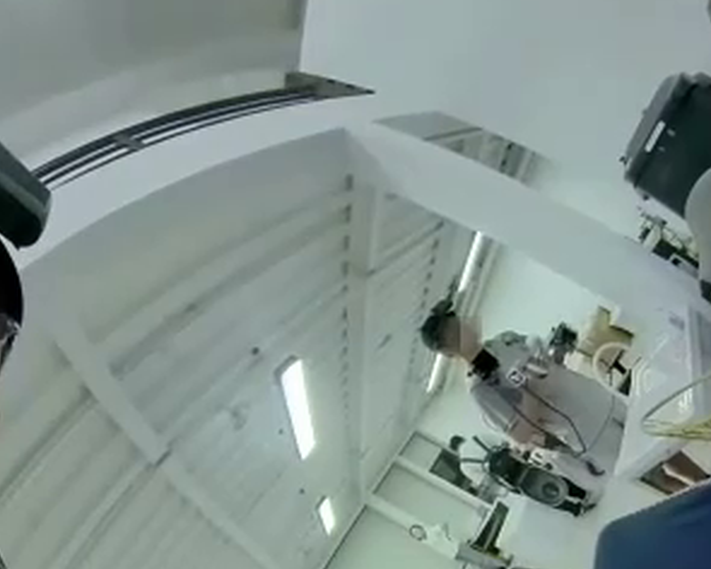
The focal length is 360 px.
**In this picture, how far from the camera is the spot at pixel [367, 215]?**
I'd say 262 centimeters.

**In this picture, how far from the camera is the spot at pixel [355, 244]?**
I'd say 282 centimeters.

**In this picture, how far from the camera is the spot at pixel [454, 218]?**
I'd say 180 centimeters.

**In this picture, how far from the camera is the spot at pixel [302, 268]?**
I'd say 259 centimeters.

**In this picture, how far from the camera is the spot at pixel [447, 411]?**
I'd say 474 centimeters.

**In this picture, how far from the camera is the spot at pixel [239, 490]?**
I'd say 280 centimeters.

